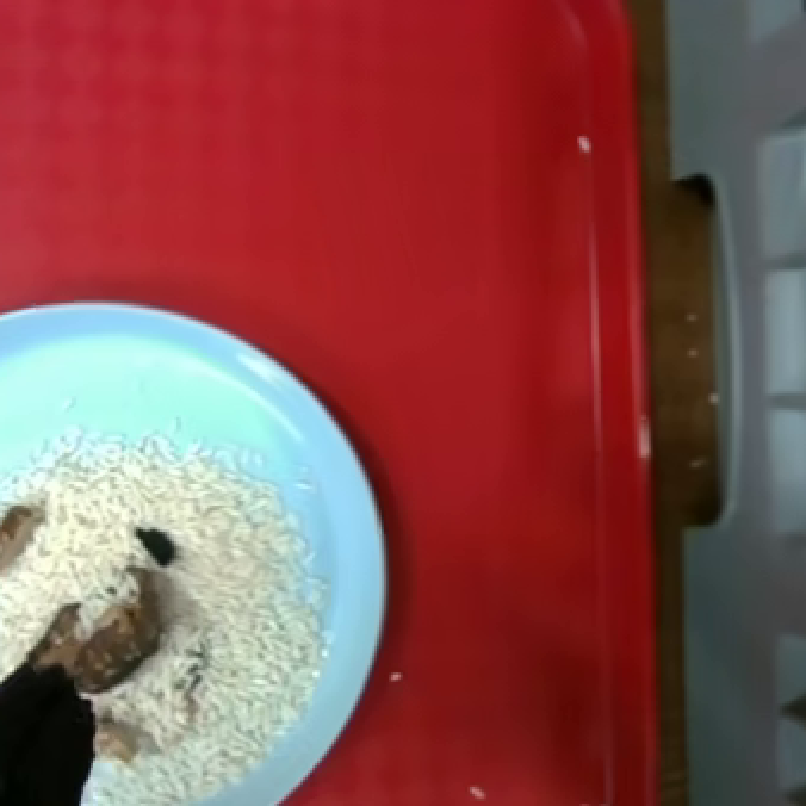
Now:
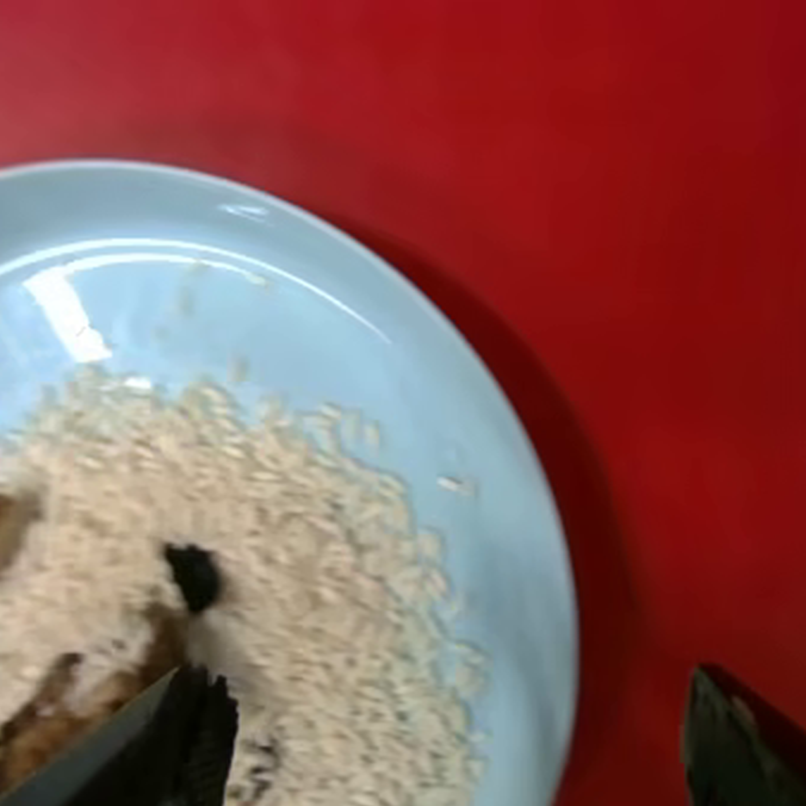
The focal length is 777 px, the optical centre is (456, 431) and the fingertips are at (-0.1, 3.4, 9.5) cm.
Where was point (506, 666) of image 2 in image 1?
[340, 589]
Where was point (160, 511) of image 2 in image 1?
[132, 509]
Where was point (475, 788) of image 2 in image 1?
[324, 665]
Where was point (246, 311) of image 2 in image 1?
[179, 390]
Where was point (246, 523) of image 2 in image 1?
[187, 513]
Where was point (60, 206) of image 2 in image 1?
[62, 328]
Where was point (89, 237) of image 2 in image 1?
[78, 347]
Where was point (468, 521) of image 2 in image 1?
[315, 506]
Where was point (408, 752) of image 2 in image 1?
[286, 647]
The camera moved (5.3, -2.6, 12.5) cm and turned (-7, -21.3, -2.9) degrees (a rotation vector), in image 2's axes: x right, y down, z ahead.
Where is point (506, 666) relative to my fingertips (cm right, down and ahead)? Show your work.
In image 1: (340, 589)
Lens distortion: small
With the camera's turn undone = (340, 589) rotated by (7, 21.3, 2.9) degrees = (627, 494)
Parallax in y = 494 − 666 = -172 px
Pixels from centre = 494 − 431 = 63 px
Depth = (focal length × move down − pixels from centre × move ahead) ÷ parallax = (777 × (-2.6) − 63 × 12.5) ÷ (-172) = (-2020.2 − 787.5) ÷ (-172) = -2807.7 ÷ (-172) = 16.3 cm
Right of the camera = (x − centre x) × depth ÷ focal length = (506 − 456) × 16.3 ÷ 777 = 1.0 cm
Down from the camera = (y − centre y) × depth ÷ focal length = (666 − 431) × 16.3 ÷ 777 = 4.9 cm
From the fingertips = (right, down, depth) − fingertips = (1.0, 4.9, 16.3) − (-0.1, 3.4, 9.5) = (1.1, 1.5, 6.8) cm
Between the fingers? no
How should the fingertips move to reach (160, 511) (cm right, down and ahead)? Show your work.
In image 1: (132, 509)
Lens distortion: small
With the camera's turn undone = (132, 509) rotated by (7, 21.3, 2.9) degrees = (438, 402)
Parallax in x = 438 − 160 = 278 px
Pixels from centre = 438 − 456 = -18 px
Depth = (focal length × move right − pixels from centre × move ahead) ÷ parallax = (777 × 5.3 − (-18) × 12.5) ÷ 278 = (4118.1 − (-225)) ÷ 278 = 4343.1 ÷ 278 = 15.6 cm
Right of the camera = (x − centre x) × depth ÷ focal length = (160 − 456) × 15.6 ÷ 777 = -5.9 cm
Down from the camera = (y − centre y) × depth ÷ focal length = (511 − 431) × 15.6 ÷ 777 = 1.6 cm
From the fingertips = (right, down, depth) − fingertips = (-5.9, 1.6, 15.6) − (-0.1, 3.4, 9.5) = (-5.8, -1.8, 6.1) cm
Between the fingers? no
